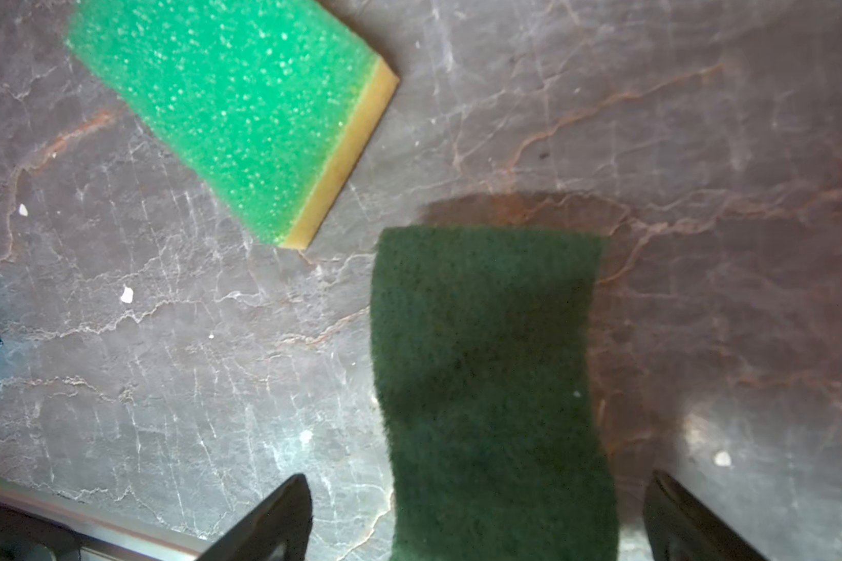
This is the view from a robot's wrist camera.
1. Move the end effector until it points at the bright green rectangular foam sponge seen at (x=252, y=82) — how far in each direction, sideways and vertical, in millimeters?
72 mm left / 97 mm up
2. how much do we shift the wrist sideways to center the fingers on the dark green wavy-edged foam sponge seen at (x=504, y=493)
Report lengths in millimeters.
9 mm right
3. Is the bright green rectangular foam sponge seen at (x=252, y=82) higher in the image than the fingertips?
yes
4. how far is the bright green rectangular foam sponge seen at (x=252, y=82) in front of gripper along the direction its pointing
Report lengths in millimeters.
65 mm
